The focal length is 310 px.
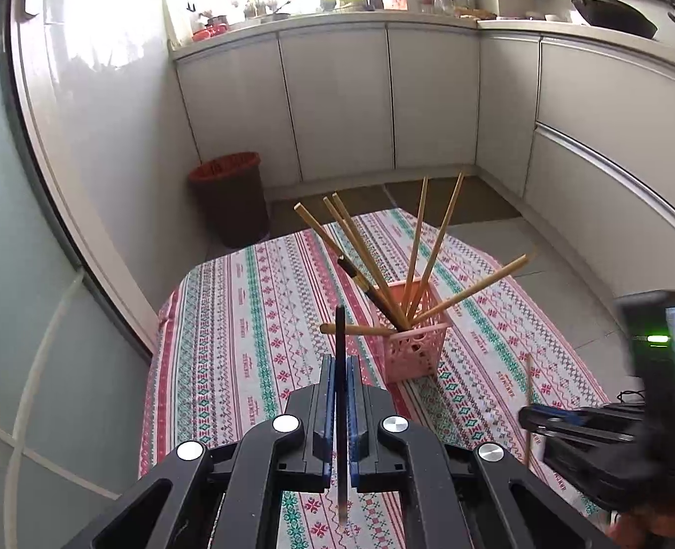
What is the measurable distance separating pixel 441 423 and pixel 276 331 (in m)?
0.264

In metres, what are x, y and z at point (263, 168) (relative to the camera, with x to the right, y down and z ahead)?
(-0.309, -0.444, 1.202)

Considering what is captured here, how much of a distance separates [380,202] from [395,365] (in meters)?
0.999

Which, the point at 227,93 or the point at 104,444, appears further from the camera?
the point at 227,93

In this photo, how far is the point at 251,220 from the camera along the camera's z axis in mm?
1072

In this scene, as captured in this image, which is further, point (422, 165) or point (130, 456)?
point (422, 165)

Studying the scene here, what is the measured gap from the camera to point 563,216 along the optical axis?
78.5 centimetres

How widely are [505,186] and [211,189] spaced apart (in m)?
1.135

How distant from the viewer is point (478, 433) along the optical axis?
0.286 m

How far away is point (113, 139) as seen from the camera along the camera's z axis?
1.713 feet

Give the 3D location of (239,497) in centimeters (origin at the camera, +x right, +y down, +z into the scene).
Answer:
(-1.8, 4.1, 4.3)

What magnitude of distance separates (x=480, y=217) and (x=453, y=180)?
0.330 m

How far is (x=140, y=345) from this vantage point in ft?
1.389

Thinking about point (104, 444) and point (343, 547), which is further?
point (104, 444)

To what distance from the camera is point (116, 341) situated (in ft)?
1.219

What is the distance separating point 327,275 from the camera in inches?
20.41

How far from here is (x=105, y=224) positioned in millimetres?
497

